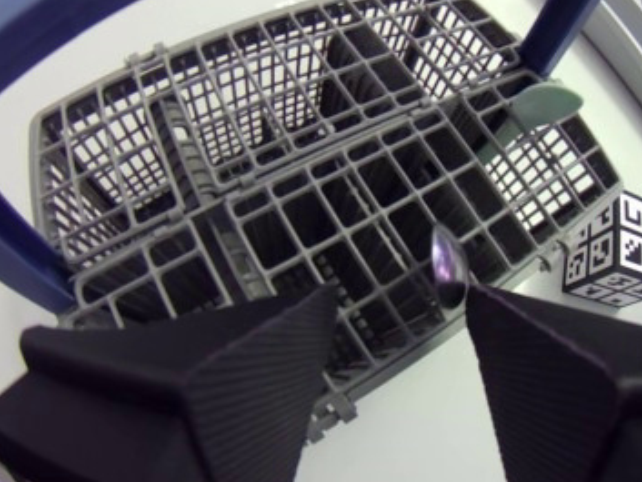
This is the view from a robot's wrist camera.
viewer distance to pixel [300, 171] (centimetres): 14
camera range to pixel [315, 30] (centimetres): 17
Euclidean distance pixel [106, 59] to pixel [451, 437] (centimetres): 37
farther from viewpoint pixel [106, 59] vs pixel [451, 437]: pixel [106, 59]
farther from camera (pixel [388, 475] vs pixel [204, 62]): pixel [388, 475]
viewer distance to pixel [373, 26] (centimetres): 17
